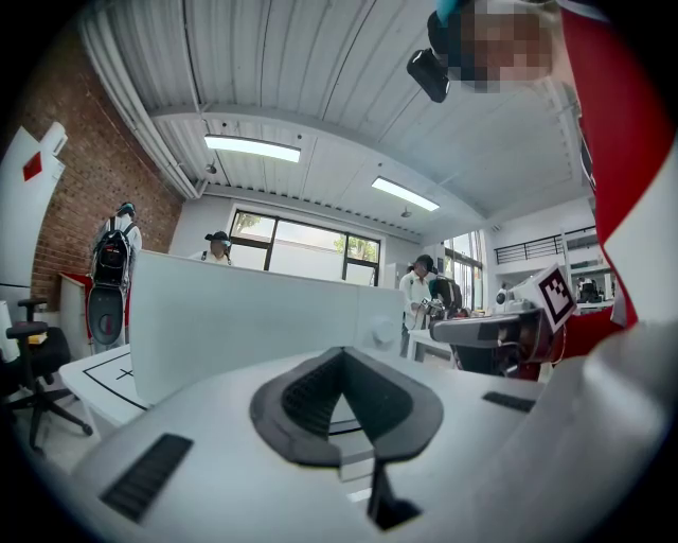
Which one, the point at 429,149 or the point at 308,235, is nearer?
the point at 429,149

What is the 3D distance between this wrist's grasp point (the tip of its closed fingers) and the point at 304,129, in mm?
2035

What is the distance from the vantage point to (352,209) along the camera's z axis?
130.29 inches

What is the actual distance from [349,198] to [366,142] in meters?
1.417

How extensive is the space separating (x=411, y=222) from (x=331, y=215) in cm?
191.4

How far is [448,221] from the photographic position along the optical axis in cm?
316.1

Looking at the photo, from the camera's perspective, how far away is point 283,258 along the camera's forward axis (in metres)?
3.183

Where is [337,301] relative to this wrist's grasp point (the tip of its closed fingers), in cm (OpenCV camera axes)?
(-1.2, -0.4, 15.0)

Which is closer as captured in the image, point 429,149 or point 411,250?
point 429,149

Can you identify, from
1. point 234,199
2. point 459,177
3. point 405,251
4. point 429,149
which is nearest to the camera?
point 429,149

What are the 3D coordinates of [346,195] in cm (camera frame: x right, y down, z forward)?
(13.3, -143.1, 284.1)

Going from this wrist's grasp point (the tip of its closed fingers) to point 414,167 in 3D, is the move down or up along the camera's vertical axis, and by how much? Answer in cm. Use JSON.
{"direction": "up", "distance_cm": 142.8}

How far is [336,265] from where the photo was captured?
3575 millimetres

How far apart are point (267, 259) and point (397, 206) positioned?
110.96 inches

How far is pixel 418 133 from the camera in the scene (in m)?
1.383

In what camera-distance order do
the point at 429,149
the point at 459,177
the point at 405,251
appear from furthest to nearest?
the point at 405,251 > the point at 459,177 > the point at 429,149

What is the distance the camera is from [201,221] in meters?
2.402

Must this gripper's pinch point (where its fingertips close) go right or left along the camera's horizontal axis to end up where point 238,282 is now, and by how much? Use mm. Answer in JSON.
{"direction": "left", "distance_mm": 163}

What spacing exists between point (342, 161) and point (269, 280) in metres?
2.400

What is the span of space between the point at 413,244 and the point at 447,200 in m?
1.852

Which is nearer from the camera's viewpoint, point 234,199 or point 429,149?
point 429,149

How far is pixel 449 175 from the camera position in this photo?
75.01 inches

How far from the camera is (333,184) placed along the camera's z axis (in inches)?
99.74

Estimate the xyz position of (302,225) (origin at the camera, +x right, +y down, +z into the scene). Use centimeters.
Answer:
(-82.5, -102.2, 340.4)

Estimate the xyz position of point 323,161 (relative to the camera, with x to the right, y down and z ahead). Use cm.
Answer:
(-23.6, -160.0, 205.5)

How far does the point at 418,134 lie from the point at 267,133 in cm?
183.8

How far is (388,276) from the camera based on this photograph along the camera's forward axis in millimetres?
3570
